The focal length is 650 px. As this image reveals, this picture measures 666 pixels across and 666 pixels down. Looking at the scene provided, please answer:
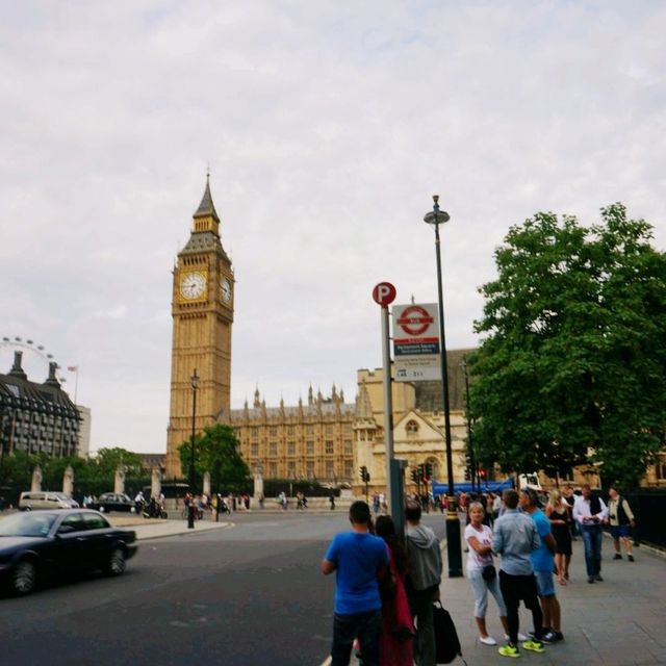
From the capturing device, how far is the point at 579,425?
77.7 feet

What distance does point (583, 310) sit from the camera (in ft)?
76.0

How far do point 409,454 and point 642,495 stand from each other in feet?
174

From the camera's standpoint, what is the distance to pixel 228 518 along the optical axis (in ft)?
149

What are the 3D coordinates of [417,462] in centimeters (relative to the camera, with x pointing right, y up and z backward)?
(928, -1417, -7144)

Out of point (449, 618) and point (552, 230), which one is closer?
point (449, 618)

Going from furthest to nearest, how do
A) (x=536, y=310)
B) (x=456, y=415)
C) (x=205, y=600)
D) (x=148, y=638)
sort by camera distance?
1. (x=456, y=415)
2. (x=536, y=310)
3. (x=205, y=600)
4. (x=148, y=638)

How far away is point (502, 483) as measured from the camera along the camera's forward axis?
53.8 metres

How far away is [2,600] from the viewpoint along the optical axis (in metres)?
11.0

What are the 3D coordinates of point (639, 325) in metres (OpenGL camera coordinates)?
(10.86, 0.28, -23.14)

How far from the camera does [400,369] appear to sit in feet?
26.2

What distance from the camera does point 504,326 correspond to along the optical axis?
26.7 meters

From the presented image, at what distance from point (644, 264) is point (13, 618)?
22949 mm

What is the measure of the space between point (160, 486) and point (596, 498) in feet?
196

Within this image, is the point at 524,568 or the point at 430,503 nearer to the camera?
the point at 524,568

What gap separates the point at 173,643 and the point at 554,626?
4.61 m

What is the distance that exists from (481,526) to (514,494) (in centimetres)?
94

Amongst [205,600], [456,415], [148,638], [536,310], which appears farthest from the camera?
[456,415]

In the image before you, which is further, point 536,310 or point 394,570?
point 536,310

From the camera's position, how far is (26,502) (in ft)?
142

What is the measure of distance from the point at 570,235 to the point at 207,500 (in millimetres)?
43072

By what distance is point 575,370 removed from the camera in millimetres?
22172

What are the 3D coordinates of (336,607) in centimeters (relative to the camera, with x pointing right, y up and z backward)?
(3, -220, -523)
